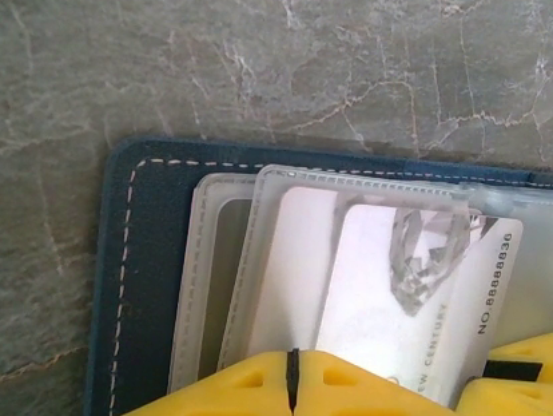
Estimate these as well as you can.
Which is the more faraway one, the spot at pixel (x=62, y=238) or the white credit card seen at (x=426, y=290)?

the white credit card seen at (x=426, y=290)

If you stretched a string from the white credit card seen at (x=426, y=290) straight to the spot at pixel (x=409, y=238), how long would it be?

1.4 cm

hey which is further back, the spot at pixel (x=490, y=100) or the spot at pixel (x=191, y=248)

the spot at pixel (x=490, y=100)

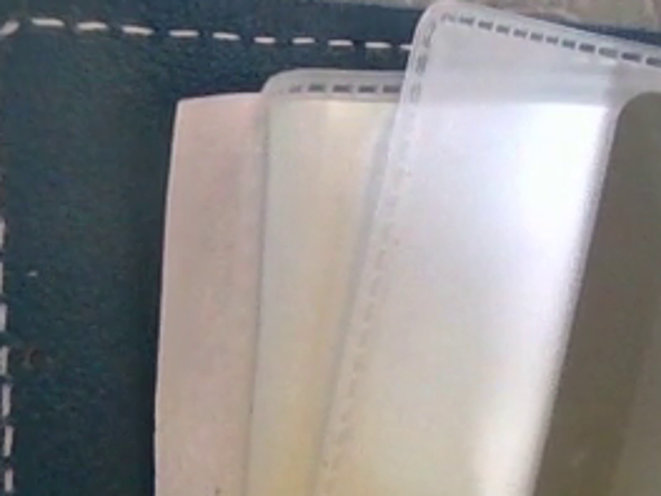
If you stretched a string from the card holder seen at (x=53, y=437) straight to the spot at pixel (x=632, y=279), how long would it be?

5.0 cm

